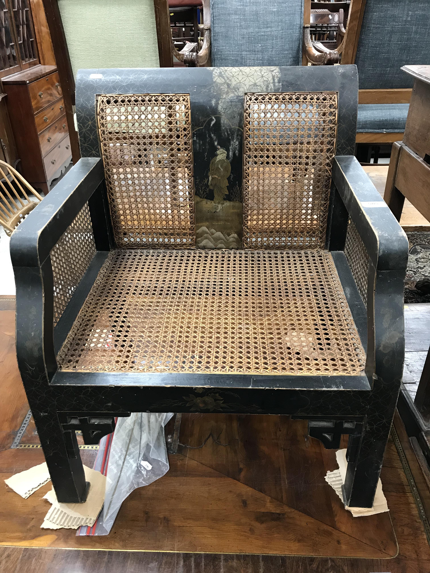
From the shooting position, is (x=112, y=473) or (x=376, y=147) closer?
(x=112, y=473)

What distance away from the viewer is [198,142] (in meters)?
1.23

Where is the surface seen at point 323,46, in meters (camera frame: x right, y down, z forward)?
(0.66, -1.46, 2.77)

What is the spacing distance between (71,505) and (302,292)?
774 millimetres

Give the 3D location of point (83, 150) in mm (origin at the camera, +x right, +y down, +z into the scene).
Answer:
(-361, -374, 1246)

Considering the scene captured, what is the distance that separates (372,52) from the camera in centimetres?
238

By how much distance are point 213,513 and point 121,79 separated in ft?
3.74

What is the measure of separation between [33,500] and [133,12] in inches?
83.4

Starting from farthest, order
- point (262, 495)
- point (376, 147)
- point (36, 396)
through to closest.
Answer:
point (376, 147)
point (262, 495)
point (36, 396)

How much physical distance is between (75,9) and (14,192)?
0.92 m

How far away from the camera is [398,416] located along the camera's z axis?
137 cm

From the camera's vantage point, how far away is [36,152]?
3049 mm

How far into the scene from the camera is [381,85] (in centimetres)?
250

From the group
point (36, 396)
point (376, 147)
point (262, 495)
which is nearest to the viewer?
point (36, 396)

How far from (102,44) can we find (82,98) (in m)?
1.26

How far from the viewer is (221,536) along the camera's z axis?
1072mm

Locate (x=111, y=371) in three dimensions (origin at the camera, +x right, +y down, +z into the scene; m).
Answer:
(-0.21, 0.18, 0.95)

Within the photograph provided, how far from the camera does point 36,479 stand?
120 centimetres

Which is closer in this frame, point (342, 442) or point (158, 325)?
point (158, 325)

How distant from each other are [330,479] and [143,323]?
0.63m

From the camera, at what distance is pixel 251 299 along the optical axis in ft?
3.75

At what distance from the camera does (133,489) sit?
1.17m
